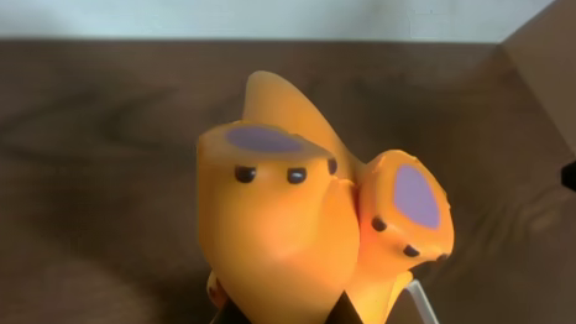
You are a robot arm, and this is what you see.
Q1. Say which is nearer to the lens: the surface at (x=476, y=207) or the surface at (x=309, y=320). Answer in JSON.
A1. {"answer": "surface at (x=309, y=320)"}

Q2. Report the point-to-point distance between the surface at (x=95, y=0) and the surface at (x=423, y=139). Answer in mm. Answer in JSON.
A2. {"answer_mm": 442}

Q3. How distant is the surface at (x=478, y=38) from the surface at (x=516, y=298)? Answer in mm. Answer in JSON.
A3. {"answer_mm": 478}

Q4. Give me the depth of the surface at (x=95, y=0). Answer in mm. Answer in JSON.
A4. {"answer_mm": 364}

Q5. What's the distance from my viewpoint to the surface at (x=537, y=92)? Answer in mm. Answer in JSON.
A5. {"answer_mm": 772}

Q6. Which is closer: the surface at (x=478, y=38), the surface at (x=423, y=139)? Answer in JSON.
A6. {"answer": "surface at (x=423, y=139)"}

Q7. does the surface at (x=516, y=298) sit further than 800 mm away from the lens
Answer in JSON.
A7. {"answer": false}

